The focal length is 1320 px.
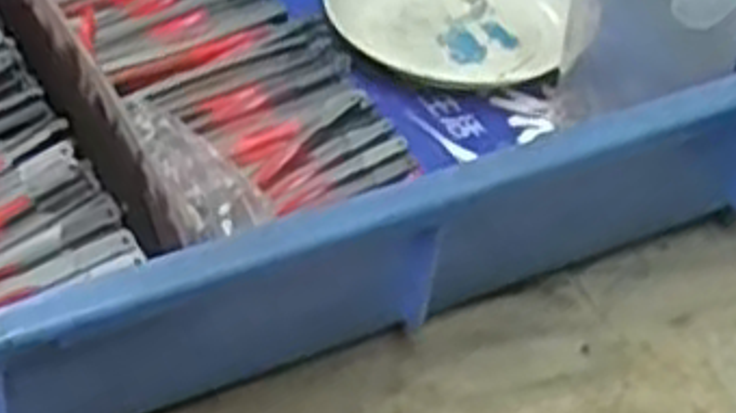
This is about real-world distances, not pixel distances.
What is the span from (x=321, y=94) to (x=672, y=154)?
0.453 ft

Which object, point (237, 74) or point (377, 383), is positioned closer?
point (377, 383)

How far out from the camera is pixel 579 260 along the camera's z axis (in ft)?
1.674

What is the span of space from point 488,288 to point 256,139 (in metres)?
0.104

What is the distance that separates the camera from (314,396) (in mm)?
448

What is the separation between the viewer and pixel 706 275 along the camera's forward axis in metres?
0.522

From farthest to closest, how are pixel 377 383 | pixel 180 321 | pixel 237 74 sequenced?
pixel 237 74 > pixel 377 383 > pixel 180 321

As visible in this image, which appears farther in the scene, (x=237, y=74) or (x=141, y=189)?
(x=237, y=74)

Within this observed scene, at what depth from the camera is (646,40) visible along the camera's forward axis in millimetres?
529

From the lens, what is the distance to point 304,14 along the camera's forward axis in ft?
1.891

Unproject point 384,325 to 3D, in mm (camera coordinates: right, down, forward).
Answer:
(6, 42, 466)

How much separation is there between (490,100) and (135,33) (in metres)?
0.155

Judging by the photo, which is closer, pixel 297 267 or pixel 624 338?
pixel 297 267

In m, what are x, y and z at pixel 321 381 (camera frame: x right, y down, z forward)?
(-0.016, 0.061, 0.455)

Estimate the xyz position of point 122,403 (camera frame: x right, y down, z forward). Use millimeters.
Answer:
(-79, 63, 418)

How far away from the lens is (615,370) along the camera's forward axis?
18.90 inches

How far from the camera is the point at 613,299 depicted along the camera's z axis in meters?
0.506

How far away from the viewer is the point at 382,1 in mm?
616

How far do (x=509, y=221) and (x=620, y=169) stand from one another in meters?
0.042

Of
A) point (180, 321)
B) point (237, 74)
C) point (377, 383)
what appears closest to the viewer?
point (180, 321)

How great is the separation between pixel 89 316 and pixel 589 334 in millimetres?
201

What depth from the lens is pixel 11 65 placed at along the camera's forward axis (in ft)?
1.476

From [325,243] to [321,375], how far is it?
0.075 metres
